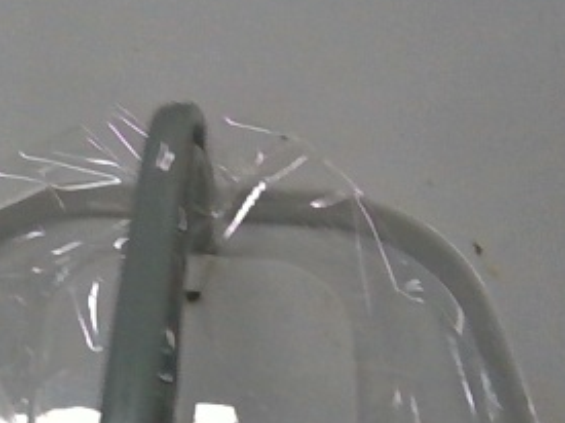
Query: Find the distance between the point at <467, 187> and the camera.
A. 0.052 m
B. 0.092 m
C. 0.030 m
D. 0.164 m
Result: D
Query: The point at <257, 292> or the point at <432, 7>: which one is farther away from the camera?
A. the point at <432, 7>
B. the point at <257, 292>
Result: A
Query: What's the difference between how far the point at <259, 62> is and how far the point at <249, 267> is from the camera?
A. 0.008 m
B. 0.040 m
C. 0.013 m
D. 0.023 m
Result: B
Query: Compare the depth of the point at <563, 175> and the point at <257, 263>. Which is farther?
A. the point at <563, 175>
B. the point at <257, 263>
Result: A
